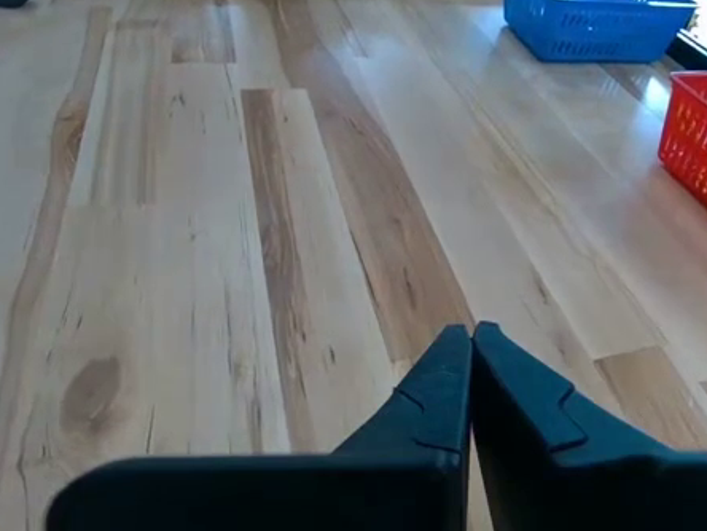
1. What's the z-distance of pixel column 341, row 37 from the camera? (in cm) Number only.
43.4
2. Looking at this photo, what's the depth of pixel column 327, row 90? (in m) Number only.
0.369
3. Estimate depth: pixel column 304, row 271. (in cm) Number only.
24.8
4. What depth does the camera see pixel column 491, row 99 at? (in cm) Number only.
37.8
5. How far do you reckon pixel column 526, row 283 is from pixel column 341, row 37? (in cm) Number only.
28.8
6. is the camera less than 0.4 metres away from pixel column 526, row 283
Yes.
